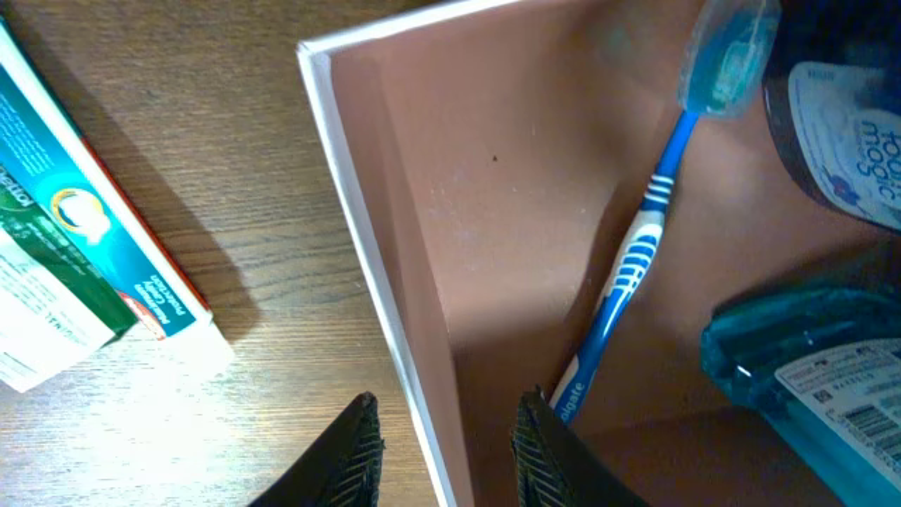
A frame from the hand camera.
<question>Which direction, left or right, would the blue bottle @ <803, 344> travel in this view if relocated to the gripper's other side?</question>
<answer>left</answer>
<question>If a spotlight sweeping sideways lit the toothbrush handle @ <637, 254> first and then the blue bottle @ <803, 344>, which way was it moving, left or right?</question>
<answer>right</answer>
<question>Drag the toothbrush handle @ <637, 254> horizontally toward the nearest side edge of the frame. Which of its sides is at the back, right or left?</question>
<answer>left</answer>
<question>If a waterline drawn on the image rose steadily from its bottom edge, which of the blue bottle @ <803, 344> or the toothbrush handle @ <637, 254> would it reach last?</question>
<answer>the toothbrush handle</answer>
